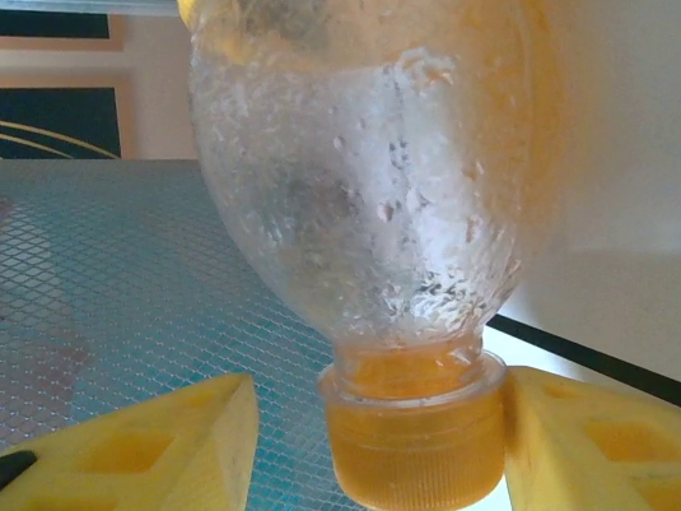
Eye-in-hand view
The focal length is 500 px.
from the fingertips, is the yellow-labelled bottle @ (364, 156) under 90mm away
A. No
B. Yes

B

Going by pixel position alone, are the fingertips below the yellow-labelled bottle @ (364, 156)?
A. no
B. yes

B

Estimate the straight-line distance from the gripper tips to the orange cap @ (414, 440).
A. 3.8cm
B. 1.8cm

B

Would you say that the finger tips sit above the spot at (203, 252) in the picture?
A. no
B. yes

A

